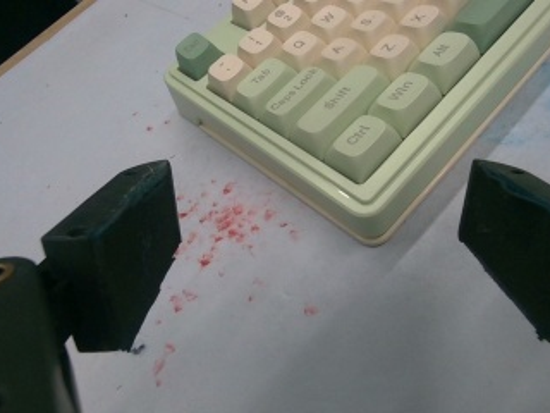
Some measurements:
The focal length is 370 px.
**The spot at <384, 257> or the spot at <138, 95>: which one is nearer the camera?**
The spot at <384, 257>

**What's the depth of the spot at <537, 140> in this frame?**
13.1 centimeters

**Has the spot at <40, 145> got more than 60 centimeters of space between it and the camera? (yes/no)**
No

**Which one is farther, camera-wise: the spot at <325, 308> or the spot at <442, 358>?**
The spot at <325, 308>

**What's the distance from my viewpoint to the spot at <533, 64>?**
14.1 centimeters

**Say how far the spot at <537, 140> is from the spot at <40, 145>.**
29.3 centimeters

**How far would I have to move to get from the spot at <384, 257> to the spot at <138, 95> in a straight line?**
20.1 centimeters

